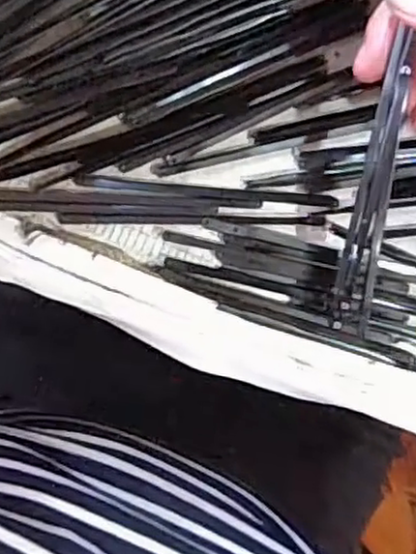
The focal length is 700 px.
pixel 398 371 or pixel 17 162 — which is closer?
pixel 17 162

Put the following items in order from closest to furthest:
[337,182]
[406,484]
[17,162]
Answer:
[17,162], [337,182], [406,484]

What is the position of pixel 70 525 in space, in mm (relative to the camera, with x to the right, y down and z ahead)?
(-47, 83, 247)

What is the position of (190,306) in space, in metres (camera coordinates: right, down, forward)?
(-0.007, 0.010, 0.264)

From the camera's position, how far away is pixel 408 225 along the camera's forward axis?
0.28m

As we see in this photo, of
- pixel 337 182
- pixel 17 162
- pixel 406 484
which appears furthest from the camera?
pixel 406 484

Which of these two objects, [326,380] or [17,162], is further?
[326,380]

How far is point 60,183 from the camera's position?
0.25m

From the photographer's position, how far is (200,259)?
265 millimetres

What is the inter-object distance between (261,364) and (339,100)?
4.15 inches

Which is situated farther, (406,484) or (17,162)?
(406,484)

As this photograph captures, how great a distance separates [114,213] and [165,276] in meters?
0.03

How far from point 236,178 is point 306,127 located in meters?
0.03

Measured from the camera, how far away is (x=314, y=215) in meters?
0.27

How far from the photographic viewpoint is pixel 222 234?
265 millimetres

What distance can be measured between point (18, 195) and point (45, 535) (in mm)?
114

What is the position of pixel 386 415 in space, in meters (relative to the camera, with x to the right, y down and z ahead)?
(0.070, 0.053, 0.289)

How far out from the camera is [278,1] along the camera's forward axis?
251 millimetres

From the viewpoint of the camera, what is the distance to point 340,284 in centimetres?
26.0

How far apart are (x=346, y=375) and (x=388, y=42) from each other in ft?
0.42

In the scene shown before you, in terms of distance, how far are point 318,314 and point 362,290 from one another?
20 millimetres

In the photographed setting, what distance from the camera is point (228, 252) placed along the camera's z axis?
266 mm

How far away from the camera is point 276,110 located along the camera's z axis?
10.26 inches
